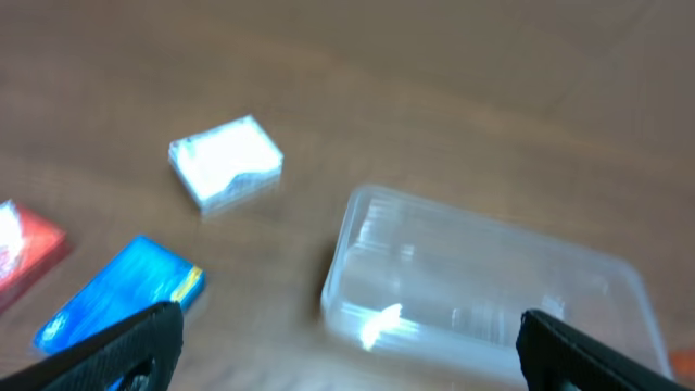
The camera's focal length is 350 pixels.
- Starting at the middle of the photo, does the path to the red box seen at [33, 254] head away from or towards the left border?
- Towards.
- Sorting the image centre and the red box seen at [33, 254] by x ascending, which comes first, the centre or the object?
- The object.
